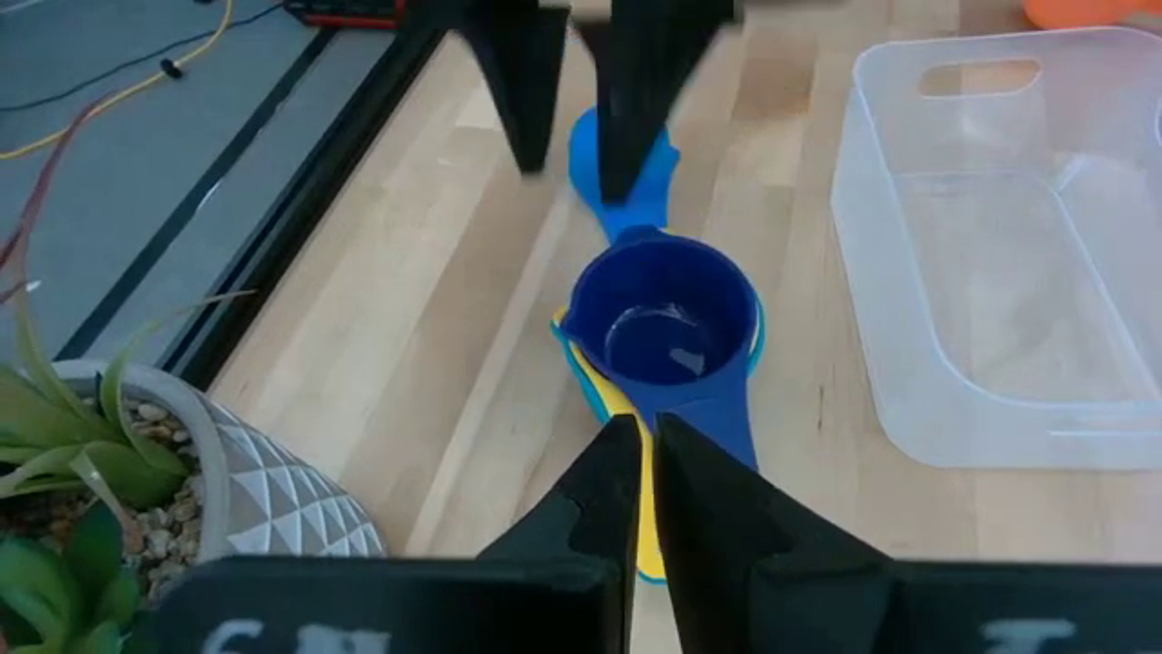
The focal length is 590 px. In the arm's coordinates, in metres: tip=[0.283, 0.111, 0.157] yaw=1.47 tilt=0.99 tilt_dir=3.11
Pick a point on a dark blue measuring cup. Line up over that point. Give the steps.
Dark blue measuring cup: at (663, 327)
Going straight down, the gripper lands at: (651, 614)
Gap right in the image ≈ 0.013 m
Gap up in the image ≈ 0.120 m
Image right, in the arm's axes = (cos(yaw), sin(yaw)) = (cos(1.47), sin(1.47)) = (0.101, 0.995)
Image up, in the arm's axes = (-sin(yaw), cos(yaw)) = (-0.995, 0.101)
Move = gap right · image right + gap up · image up = 0.013 · (0.101, 0.995) + 0.120 · (-0.995, 0.101) = (-0.118, 0.025) m
Goal = tip + move = (0.283, 0.111) + (-0.118, 0.025) = (0.165, 0.136) m
Length of the move = √((-0.118)² + 0.025²) = 0.121 m
Already lined up (within 0.02 m)? 0.121 ≥ 0.02, so no
